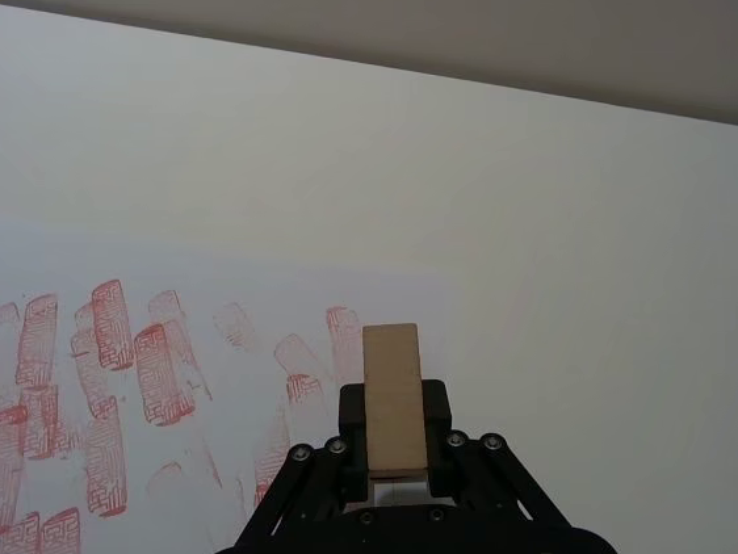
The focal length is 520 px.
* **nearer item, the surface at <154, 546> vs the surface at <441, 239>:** surface at <154, 546>
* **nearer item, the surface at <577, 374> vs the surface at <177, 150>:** surface at <577, 374>
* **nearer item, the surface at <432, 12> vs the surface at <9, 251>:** surface at <9, 251>
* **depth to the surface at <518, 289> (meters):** 0.20
